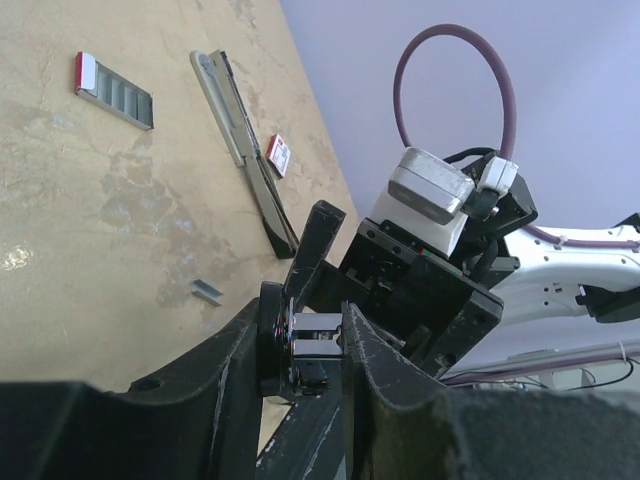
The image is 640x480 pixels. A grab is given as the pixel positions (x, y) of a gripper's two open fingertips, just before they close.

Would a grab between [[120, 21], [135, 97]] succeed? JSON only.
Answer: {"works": false, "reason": "finger_hits_object"}

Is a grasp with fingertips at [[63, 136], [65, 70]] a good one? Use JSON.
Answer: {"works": false, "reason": "slips"}

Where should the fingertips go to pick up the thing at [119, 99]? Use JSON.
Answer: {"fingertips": [[114, 123], [115, 68]]}

